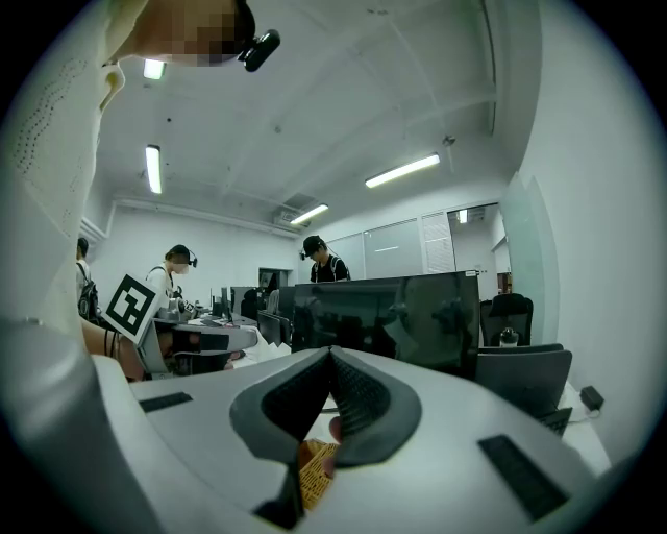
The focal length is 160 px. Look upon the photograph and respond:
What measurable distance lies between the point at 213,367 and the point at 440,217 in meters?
3.044

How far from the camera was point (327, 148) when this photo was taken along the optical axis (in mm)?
2375

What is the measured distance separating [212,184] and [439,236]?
14.846 feet

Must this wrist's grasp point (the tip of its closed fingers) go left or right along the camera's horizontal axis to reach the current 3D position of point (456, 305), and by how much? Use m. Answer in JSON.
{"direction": "right", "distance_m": 0.272}

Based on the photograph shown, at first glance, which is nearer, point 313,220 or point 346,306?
point 346,306

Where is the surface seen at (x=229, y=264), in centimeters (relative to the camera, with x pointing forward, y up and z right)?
(354.4, 11.8, -258.6)

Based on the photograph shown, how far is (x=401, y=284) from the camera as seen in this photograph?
1.225ft

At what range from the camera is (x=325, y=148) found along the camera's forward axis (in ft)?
7.783

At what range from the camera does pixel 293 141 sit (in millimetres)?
2139

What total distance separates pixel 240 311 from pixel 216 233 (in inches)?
129.93

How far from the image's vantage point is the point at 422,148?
85.48 inches

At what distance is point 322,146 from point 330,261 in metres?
2.219

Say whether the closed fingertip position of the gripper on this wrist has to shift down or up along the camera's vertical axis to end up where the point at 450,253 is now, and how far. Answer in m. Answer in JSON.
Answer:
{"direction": "up", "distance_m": 0.293}

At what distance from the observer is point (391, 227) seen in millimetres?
2866

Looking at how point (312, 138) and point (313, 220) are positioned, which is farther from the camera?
point (313, 220)

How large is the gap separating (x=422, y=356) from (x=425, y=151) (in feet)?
10.738

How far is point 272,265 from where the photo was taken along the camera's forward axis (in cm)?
437.6

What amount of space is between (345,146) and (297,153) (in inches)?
33.84

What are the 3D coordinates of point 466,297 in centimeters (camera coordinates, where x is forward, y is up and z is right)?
(27.2, -6.1, 28.2)

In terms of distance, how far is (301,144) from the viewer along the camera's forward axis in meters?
2.224

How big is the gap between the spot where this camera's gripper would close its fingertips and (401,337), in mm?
316

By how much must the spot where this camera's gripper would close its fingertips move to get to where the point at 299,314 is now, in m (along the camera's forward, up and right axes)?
(0.495, -0.126, -0.124)

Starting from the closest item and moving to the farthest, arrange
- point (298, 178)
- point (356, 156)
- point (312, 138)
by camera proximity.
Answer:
1. point (312, 138)
2. point (356, 156)
3. point (298, 178)

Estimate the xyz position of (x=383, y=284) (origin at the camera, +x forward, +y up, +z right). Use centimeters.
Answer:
(40.7, -4.0, 13.3)

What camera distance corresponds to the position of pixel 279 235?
4.579 m

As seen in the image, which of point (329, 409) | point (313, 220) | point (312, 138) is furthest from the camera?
point (313, 220)

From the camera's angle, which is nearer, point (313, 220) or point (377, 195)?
point (377, 195)
